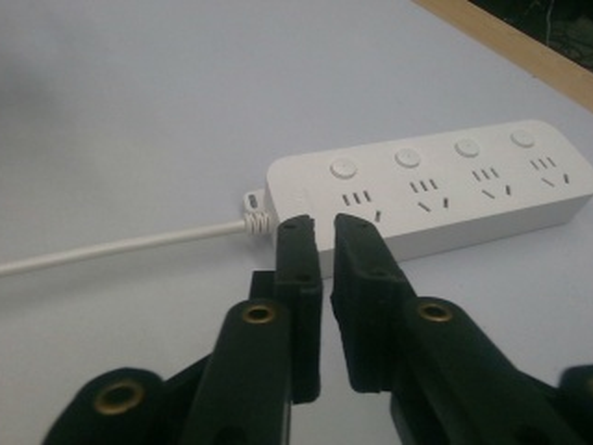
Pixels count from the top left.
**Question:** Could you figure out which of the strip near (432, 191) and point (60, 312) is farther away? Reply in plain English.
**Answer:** The strip near (432, 191), by depth.

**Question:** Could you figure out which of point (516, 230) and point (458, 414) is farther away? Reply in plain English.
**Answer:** Point (516, 230), by depth.

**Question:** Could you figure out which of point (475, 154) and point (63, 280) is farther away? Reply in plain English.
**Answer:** Point (475, 154), by depth.

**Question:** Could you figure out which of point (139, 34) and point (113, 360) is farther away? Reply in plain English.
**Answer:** Point (139, 34), by depth.

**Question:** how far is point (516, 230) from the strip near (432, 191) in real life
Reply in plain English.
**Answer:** My estimate is 6.6 centimetres.

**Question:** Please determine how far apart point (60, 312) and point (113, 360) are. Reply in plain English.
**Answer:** My estimate is 4.0 centimetres.

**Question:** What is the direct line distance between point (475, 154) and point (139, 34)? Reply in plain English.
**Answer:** Best guess: 29.5 centimetres.

